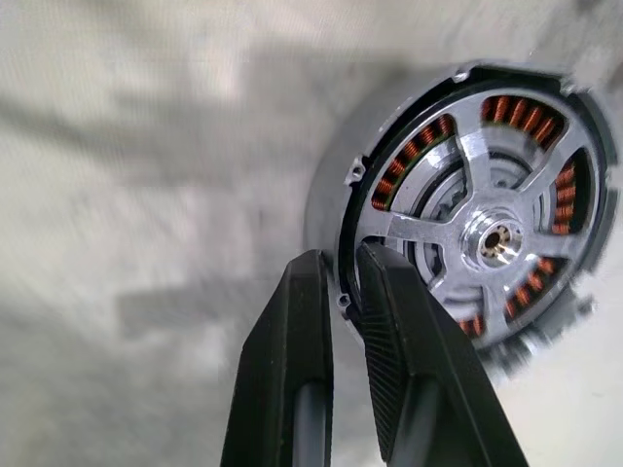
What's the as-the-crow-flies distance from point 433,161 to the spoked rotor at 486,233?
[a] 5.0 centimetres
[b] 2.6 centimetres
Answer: [b] 2.6 centimetres
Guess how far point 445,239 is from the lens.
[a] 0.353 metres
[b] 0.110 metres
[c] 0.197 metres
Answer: [b] 0.110 metres
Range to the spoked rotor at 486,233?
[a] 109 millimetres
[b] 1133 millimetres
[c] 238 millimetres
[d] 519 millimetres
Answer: [a] 109 millimetres
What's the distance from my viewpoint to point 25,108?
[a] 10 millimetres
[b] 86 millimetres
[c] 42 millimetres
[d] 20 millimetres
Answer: [b] 86 millimetres
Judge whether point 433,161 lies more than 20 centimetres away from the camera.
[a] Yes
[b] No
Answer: [b] No
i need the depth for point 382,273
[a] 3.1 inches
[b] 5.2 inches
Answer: [a] 3.1 inches
